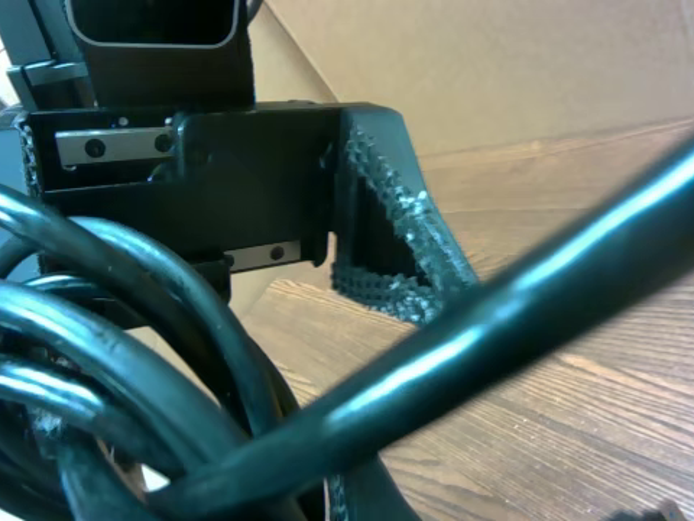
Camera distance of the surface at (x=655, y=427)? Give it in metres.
0.405 m
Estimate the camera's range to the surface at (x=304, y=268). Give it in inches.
40.4 in
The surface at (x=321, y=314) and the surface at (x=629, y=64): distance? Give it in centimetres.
58.5 cm
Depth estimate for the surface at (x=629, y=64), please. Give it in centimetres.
61.9 cm
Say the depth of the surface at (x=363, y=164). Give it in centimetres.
14.1 cm
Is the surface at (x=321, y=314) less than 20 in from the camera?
no
